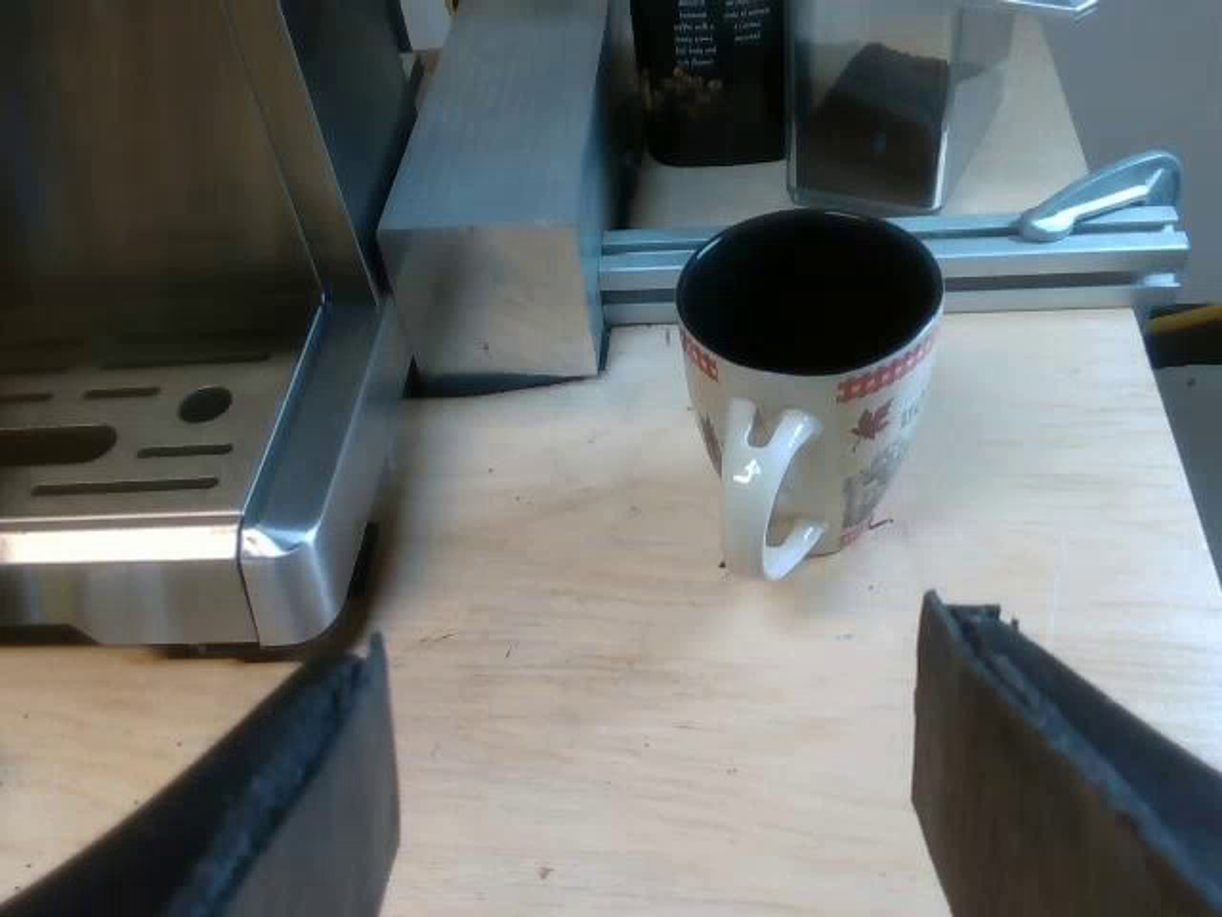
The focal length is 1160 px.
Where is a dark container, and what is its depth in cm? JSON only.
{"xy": [707, 79], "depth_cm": 56.2}
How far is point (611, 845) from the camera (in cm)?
35.0
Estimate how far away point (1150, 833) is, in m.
0.08
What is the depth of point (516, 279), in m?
0.46
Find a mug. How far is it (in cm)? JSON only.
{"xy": [860, 440], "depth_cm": 36.0}
